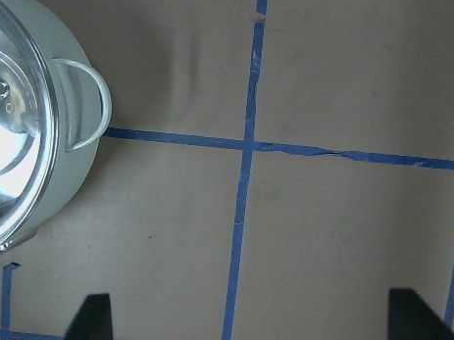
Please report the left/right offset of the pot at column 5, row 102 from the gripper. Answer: 0.21m to the left
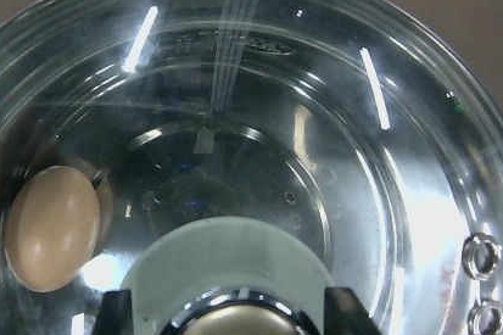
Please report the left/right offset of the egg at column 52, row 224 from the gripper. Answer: 0.07m to the left
